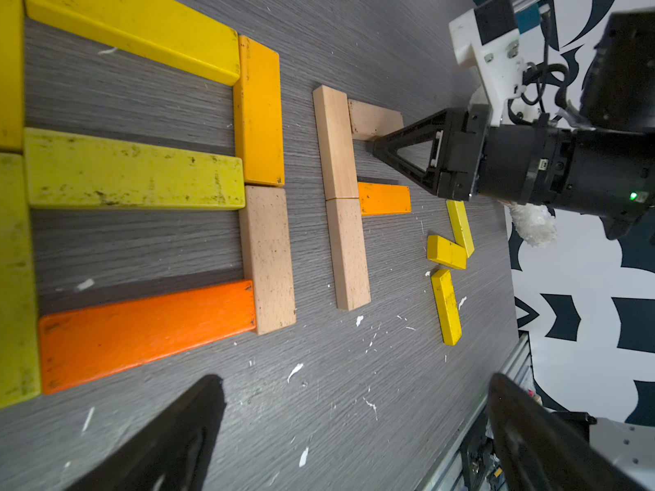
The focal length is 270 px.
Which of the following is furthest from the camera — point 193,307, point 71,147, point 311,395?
point 311,395

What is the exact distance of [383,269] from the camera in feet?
0.952

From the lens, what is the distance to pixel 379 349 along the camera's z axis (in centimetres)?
27.8

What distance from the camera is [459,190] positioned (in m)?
0.201

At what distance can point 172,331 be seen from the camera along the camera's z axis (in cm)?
14.7

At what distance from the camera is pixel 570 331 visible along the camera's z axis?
0.589 meters

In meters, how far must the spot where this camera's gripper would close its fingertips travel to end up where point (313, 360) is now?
0.133

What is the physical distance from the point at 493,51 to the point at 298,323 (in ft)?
0.826

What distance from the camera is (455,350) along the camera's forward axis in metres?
0.391

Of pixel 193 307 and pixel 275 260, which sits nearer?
pixel 193 307

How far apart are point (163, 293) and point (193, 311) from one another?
0.066 ft

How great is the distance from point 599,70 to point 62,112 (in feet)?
0.952

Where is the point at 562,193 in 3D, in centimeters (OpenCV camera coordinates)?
(17.0, -3.5, 18.4)

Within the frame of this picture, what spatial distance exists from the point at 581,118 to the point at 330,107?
0.183 m

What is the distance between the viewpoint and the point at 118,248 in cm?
14.6

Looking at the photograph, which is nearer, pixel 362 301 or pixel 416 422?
pixel 362 301

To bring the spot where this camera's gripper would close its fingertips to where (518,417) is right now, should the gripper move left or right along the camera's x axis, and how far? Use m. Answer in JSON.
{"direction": "right", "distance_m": 0.046}

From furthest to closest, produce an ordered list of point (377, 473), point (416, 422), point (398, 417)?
point (416, 422) → point (398, 417) → point (377, 473)

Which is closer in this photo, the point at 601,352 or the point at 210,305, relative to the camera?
the point at 210,305

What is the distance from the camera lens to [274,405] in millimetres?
198

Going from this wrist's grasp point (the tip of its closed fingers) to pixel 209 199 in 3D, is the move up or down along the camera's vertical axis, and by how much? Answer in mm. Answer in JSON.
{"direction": "up", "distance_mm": 73}

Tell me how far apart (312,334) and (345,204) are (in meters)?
0.105

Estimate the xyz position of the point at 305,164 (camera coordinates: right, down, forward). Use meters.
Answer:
(-0.017, -0.064, 0.229)

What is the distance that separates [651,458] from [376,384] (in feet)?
1.006

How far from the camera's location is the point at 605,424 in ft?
1.029

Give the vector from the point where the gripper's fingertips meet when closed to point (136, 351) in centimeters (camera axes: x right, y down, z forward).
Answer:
(-9.6, -0.1, 4.0)

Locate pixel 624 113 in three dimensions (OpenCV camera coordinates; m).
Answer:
(0.175, -0.073, 0.146)
